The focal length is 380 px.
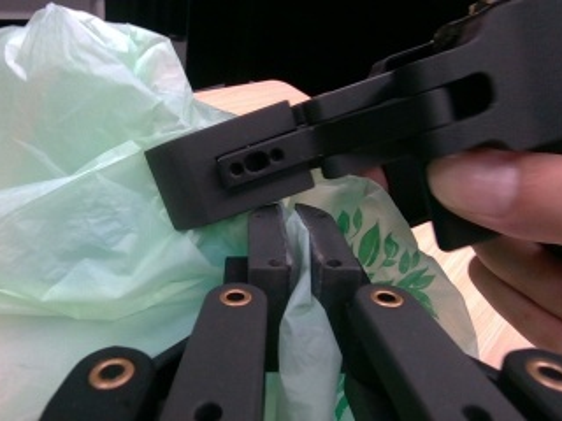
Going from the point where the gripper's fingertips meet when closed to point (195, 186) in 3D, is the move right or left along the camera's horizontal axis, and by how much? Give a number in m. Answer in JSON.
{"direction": "left", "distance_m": 0.023}

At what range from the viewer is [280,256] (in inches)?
3.65

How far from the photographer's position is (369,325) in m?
0.075

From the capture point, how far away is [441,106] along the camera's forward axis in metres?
0.068

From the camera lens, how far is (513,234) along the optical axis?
79 mm

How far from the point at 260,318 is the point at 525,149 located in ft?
0.201

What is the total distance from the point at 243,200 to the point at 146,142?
56mm

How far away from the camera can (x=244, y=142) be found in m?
0.082

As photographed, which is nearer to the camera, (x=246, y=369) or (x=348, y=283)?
(x=246, y=369)

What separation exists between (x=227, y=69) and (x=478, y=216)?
1.482 meters

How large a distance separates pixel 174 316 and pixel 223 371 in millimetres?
73

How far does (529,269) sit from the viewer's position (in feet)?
0.322

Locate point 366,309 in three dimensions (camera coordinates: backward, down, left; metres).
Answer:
(-0.079, 0.020, -0.017)

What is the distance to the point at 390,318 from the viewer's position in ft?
0.253

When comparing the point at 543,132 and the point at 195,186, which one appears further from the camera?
the point at 195,186

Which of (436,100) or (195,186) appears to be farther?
(195,186)

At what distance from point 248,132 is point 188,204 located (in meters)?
0.029

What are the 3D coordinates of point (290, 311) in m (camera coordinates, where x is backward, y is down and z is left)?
(-0.089, 0.023, -0.002)

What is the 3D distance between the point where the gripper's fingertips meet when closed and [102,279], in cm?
6.3

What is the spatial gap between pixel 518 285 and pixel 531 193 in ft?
0.128

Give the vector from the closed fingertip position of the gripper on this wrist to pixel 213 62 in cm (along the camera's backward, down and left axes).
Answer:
(-133.9, -58.0, 26.4)

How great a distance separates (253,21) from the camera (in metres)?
1.281

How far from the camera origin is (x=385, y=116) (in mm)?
71

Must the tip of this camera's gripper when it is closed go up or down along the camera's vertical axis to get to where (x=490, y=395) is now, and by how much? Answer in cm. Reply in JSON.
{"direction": "down", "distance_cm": 2.0}

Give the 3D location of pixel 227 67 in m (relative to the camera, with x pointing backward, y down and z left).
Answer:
(-1.434, -0.543, 0.206)
